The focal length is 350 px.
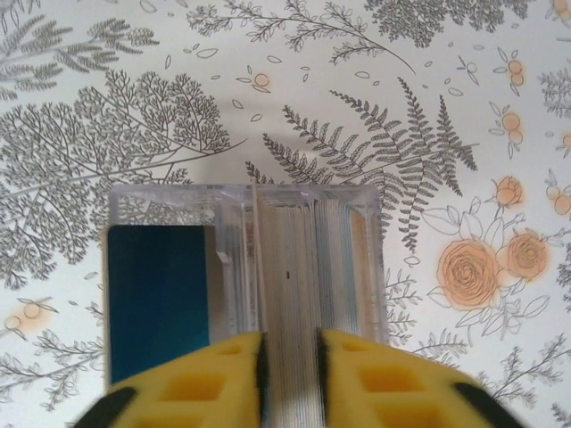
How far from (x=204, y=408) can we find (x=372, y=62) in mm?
199

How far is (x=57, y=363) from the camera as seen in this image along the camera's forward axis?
0.157 metres

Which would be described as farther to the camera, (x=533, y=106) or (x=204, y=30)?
(x=533, y=106)

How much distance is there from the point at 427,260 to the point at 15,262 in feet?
0.681

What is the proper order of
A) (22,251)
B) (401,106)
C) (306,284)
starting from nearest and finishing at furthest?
(306,284) < (22,251) < (401,106)

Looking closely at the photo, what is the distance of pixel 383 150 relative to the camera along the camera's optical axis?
0.649ft

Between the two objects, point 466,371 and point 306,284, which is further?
point 466,371

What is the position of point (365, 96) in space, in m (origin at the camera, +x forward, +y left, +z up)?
(0.199, -0.044, 0.067)

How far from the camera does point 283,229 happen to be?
98 mm

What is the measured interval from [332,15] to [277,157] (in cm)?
9.2

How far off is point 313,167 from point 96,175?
0.109 meters

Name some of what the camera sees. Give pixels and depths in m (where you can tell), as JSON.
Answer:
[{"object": "clear box", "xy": [245, 192]}, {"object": "dark blue panel", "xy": [159, 299], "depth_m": 0.106}]

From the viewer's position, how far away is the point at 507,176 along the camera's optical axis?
0.211 metres

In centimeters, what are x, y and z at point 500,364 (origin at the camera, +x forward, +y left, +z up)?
(19.7, -12.1, -8.6)

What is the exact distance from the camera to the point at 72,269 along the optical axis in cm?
16.3

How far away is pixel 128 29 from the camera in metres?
0.179

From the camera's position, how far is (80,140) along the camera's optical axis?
0.555 feet

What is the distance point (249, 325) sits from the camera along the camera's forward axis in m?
0.101
